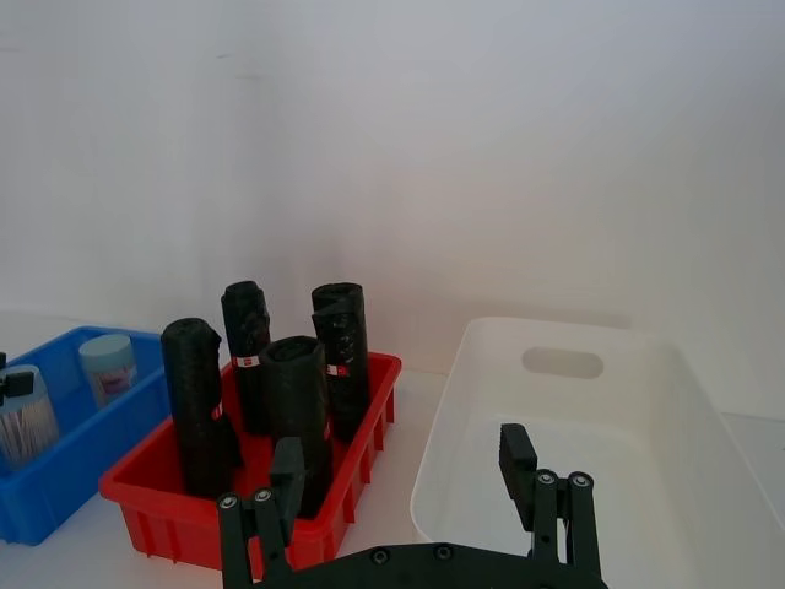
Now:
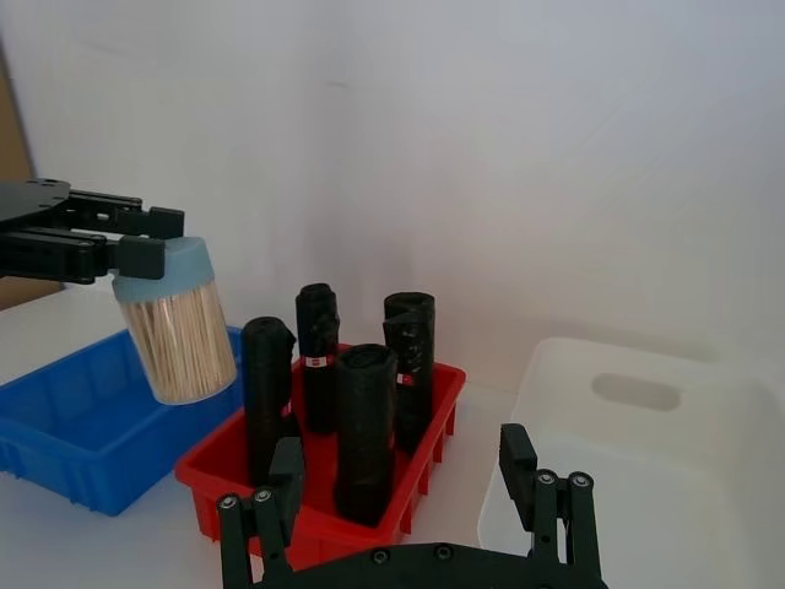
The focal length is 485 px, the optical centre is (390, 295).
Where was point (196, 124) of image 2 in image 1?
[105, 125]
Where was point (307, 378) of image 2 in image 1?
[238, 379]
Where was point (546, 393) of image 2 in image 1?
[479, 372]
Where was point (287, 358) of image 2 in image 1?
[214, 359]
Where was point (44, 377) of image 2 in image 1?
out of view
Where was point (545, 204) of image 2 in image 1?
[465, 188]
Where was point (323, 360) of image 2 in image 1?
[255, 359]
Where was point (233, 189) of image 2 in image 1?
[151, 192]
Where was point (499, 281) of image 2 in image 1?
[428, 267]
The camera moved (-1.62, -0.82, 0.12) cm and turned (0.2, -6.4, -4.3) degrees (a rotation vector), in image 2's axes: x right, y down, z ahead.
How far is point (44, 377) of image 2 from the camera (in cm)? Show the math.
In image 1: out of view, so can't triangulate
Depth ~ 48.8 cm
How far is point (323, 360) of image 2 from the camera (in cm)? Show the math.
In image 1: (255, 359)
Lens distortion: small
With the camera's turn undone = (255, 359) rotated by (-0.2, 6.4, 4.3) degrees = (307, 351)
Shift in x = 307 - 323 = -16 px
Pixels from centre = 307 - 390 = -83 px
Depth = (focal length * move right - pixels from centre * move ahead) / shift = (485 * (-1.62) - (-83) * 0.12) / (-16) = (-785.7 - (-9.96)) / (-16) = -775.74 / (-16) = 48.5 cm
